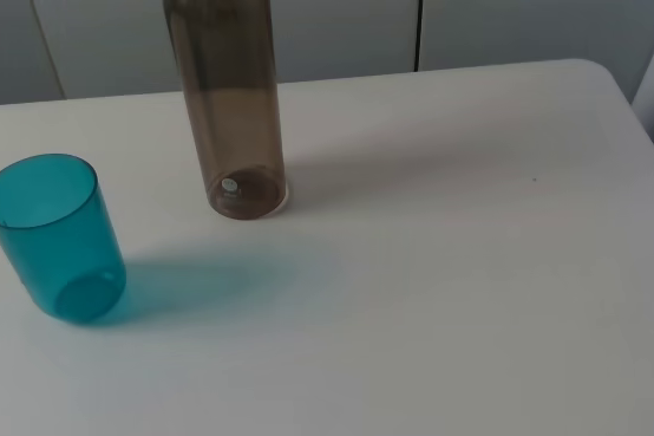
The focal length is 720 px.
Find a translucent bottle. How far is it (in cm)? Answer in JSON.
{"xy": [221, 38], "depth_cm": 43.1}
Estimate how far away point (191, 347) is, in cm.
47.1
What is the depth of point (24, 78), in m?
0.807
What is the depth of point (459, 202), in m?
0.553
